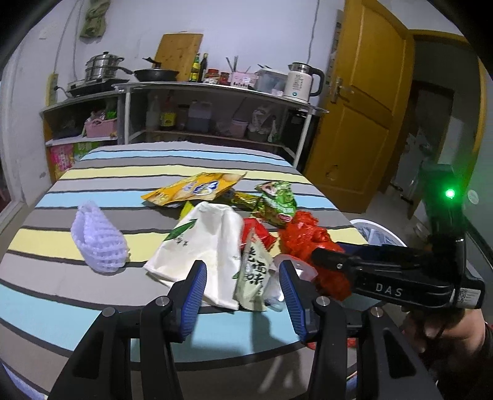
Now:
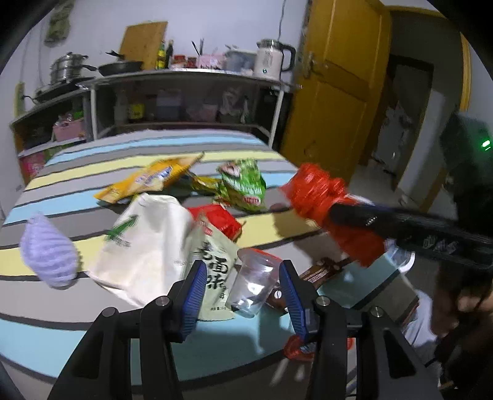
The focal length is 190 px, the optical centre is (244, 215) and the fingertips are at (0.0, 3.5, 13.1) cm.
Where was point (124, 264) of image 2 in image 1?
[181, 260]
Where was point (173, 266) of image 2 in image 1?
[232, 261]
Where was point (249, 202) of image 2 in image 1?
[282, 219]
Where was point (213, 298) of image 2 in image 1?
[253, 292]
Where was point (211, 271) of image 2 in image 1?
[254, 271]
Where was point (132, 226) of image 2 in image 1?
[191, 228]
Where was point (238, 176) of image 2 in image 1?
[274, 195]
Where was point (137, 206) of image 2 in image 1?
[197, 211]
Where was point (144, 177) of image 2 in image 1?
[191, 187]
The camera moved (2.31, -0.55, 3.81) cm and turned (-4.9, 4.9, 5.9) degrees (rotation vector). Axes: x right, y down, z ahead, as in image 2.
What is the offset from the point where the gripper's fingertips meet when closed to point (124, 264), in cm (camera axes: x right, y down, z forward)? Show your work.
Match in image 1: (181, 260)
Lens distortion: too large to triangulate
Depth: about 12.0 cm
Right of the camera: about -9.1 cm
Down from the camera: about 3.8 cm
From the fingertips = (right, down, depth) - fingertips = (-9.1, 3.8, 12.0) - (0.0, 3.5, 13.1) = (-9.1, 0.3, -1.1) cm
Between the fingers? no
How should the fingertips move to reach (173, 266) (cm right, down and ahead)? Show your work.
Match in image 1: (232, 261)
Lens distortion: too large to triangulate
Depth: about 11.7 cm
Right of the camera: about -4.7 cm
Down from the camera: about 3.4 cm
From the fingertips = (right, down, depth) - fingertips = (-4.7, 3.4, 11.7) - (0.0, 3.5, 13.1) = (-4.7, -0.1, -1.4) cm
Between the fingers? maybe
